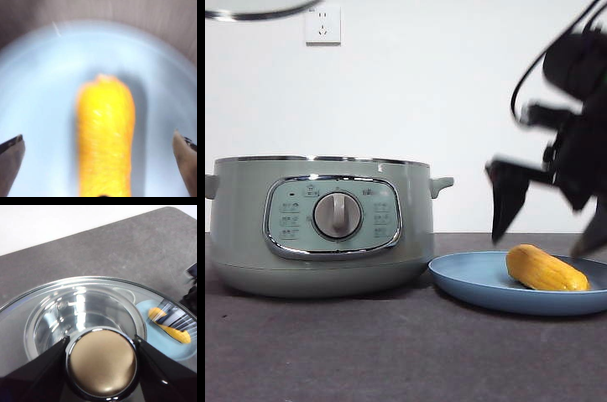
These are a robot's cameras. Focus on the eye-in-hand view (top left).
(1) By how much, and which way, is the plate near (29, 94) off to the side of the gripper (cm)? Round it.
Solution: 6 cm left, approximately.
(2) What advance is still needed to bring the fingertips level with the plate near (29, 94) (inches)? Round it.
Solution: Approx. 2 in.
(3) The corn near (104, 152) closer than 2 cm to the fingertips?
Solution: Yes.
